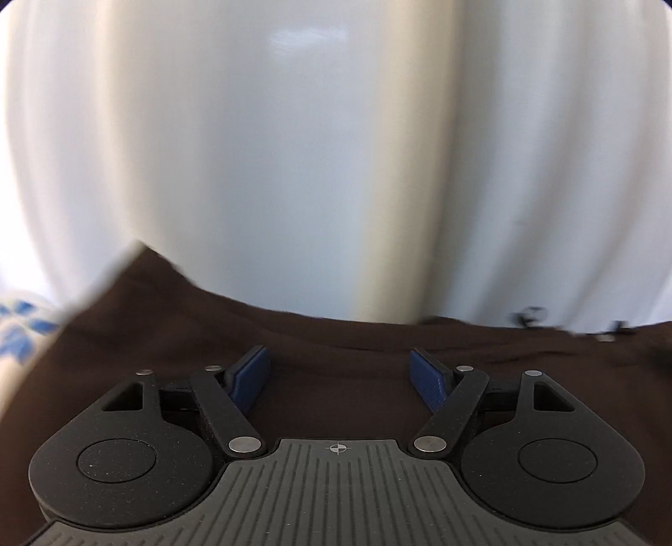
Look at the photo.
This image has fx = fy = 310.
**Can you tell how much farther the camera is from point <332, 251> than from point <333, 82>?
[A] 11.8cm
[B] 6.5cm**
[B] 6.5cm

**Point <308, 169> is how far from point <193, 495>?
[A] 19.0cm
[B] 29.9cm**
[A] 19.0cm

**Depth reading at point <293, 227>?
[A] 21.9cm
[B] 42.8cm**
[A] 21.9cm

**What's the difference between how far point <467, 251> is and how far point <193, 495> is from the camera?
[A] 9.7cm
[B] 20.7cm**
[B] 20.7cm

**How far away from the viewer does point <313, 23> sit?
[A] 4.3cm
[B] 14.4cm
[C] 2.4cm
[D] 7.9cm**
[B] 14.4cm

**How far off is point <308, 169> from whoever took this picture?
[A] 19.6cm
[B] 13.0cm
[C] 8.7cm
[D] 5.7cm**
[A] 19.6cm

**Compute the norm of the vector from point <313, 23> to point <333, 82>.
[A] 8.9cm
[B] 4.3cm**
[B] 4.3cm

